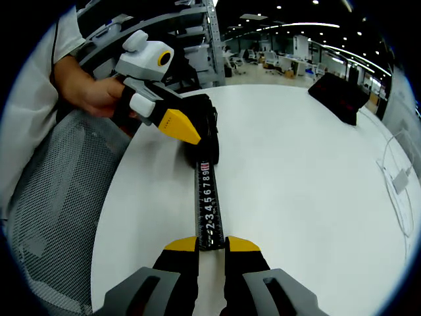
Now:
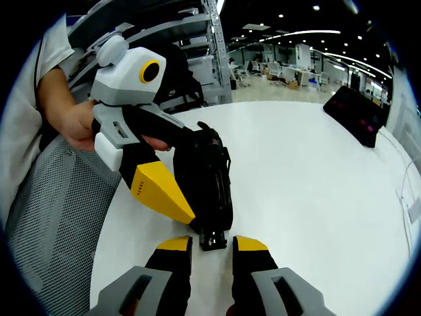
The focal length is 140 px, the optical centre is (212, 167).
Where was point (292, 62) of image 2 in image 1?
[289, 52]
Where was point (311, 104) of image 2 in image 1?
[299, 88]
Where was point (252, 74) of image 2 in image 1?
[248, 62]
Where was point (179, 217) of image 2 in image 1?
[183, 143]
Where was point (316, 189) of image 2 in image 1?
[292, 147]
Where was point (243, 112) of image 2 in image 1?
[234, 93]
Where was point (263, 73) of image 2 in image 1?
[259, 61]
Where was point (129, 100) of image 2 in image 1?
[149, 76]
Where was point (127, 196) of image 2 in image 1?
[135, 157]
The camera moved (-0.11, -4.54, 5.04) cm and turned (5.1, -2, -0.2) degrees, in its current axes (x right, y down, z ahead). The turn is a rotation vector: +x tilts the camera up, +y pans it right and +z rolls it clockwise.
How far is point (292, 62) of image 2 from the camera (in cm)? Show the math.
Same point in image 1: (289, 52)
Lens distortion: too large to triangulate
Depth by eye ~ 354.5 cm
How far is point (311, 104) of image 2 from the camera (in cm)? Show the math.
Same point in image 1: (299, 88)
Lens distortion: too large to triangulate
Depth by eye ~ 37.9 cm
